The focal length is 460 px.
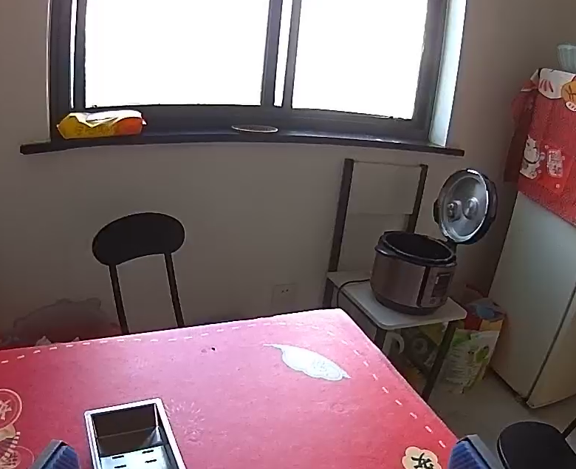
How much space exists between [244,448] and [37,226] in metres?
1.045

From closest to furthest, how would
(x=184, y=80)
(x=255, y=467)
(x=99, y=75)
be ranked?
(x=255, y=467), (x=99, y=75), (x=184, y=80)

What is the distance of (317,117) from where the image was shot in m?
1.627

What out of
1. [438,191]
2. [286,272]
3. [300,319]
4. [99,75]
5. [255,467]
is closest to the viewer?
[255,467]

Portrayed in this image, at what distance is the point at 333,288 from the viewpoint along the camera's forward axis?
5.491 ft

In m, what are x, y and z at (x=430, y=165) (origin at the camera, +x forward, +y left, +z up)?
(1.731, -0.560, 0.285)

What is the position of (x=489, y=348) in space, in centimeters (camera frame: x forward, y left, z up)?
(177.0, -87.4, -45.8)

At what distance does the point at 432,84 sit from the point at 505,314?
1030 mm

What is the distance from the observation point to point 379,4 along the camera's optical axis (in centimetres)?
156.5

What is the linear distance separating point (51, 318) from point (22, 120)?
2.038ft

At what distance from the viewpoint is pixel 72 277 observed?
1.318m

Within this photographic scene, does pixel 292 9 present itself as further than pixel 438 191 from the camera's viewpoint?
No

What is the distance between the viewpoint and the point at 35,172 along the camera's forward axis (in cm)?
117.2

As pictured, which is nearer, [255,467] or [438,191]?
[255,467]

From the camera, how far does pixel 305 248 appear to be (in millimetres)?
1651

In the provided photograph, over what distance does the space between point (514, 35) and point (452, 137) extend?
0.570 m

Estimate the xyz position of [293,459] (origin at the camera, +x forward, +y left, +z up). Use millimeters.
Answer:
(499, -9, -267)

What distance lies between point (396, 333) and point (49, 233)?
1205mm

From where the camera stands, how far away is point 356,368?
26.87 inches

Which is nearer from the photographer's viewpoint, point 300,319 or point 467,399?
point 300,319

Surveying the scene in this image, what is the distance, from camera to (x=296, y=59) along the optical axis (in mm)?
1492

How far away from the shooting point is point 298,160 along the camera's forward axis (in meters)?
1.512

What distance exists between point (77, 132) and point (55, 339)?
63.3 cm
